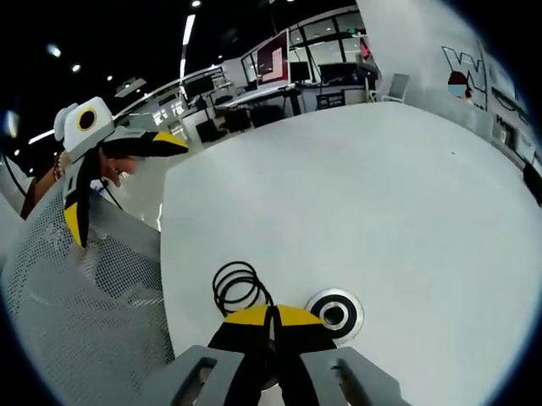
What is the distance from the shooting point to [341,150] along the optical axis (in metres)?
0.296

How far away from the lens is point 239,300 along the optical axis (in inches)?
5.48

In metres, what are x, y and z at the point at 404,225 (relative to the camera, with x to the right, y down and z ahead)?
(0.142, 0.010, 0.155)

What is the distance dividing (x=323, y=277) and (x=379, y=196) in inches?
5.08

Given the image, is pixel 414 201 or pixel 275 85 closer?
pixel 414 201

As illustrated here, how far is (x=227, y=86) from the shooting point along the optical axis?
9.907 feet

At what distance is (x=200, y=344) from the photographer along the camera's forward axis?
112 mm

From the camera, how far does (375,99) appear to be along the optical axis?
1.522 m

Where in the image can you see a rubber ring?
(264, 296)

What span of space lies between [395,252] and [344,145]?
9.69 inches

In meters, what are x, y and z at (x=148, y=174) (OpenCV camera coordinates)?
(-2.325, -0.771, 2.699)

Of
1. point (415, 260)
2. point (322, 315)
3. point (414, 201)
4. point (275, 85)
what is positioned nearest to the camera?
point (322, 315)

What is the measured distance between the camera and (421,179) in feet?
0.650

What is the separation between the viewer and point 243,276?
0.157 metres

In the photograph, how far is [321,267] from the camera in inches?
5.78

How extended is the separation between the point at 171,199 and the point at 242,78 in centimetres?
479.3

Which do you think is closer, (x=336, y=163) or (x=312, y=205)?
(x=312, y=205)

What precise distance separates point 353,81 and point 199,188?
228.8 cm
